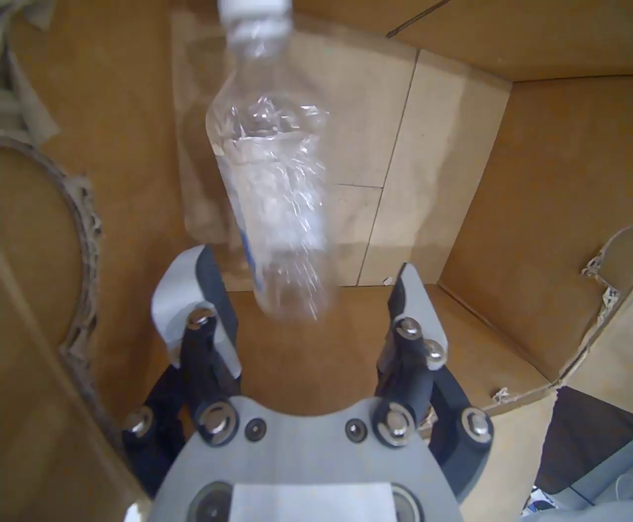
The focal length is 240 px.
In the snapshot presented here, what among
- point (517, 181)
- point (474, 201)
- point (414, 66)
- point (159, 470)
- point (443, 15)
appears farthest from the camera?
point (474, 201)

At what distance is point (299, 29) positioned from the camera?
0.154 m

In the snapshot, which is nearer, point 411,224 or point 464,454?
point 464,454

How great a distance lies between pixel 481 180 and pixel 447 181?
0.165 ft

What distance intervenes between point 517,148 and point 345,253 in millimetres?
196

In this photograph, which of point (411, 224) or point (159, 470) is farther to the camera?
point (411, 224)

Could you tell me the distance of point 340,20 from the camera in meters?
0.155

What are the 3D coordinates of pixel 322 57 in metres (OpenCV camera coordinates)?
(0.010, -0.150, 0.165)

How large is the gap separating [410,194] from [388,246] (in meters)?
0.057

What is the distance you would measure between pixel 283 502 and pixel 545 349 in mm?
261

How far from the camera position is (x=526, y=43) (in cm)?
14.8

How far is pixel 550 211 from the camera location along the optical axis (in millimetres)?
193

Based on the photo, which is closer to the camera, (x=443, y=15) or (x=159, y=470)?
(x=159, y=470)

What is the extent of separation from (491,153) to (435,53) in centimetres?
12.0

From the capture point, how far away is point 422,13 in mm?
141

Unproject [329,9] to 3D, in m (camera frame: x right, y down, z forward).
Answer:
(0.014, -0.169, 0.145)

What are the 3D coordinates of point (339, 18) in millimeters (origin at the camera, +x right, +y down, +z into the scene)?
(22, -170, 153)

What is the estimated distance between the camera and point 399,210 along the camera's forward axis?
23.8 centimetres

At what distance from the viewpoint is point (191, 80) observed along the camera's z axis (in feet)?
0.520

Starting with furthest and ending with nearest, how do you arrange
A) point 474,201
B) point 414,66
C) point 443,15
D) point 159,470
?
point 474,201, point 414,66, point 443,15, point 159,470

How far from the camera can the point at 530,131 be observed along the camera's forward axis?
204mm

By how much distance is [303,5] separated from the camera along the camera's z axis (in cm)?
14.2

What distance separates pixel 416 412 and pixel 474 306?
9.85 inches
